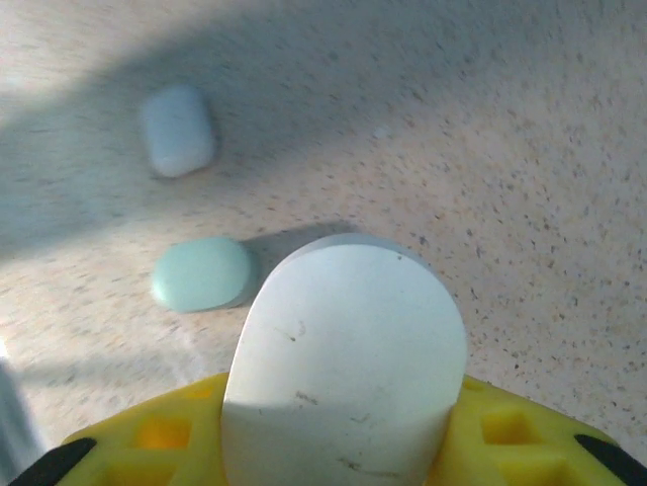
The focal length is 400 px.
The spot at (450,223) has a depth from the camera of 22.6 cm.
The closed pale blue-white case at pixel (177,131) sits 24.8 cm from the camera.
The mint-green case at pixel (203,274) sits 21.9 cm from the camera.
